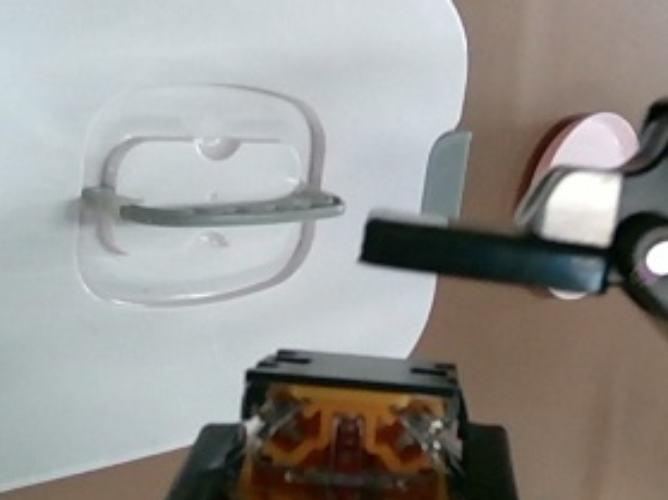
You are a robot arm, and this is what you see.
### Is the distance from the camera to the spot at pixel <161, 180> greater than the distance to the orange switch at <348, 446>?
yes

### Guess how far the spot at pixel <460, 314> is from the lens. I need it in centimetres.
Roughly 81.4 centimetres from the viewpoint.

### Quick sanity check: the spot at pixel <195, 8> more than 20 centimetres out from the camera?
yes

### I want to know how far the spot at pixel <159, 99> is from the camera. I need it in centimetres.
Roughly 38.2 centimetres.

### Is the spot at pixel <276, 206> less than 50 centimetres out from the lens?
yes

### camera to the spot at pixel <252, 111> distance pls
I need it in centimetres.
Maybe 41.7 centimetres.

